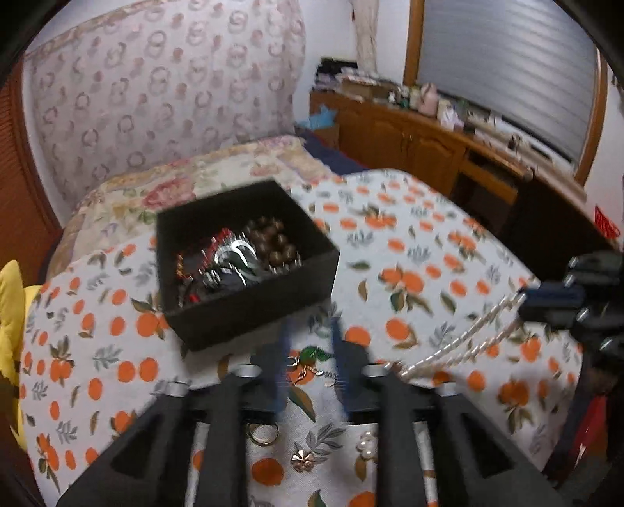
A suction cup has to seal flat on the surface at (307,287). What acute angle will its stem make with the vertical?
About 89 degrees
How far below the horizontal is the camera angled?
About 44 degrees
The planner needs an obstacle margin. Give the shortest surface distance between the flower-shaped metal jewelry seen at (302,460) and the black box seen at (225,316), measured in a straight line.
About 96 millimetres
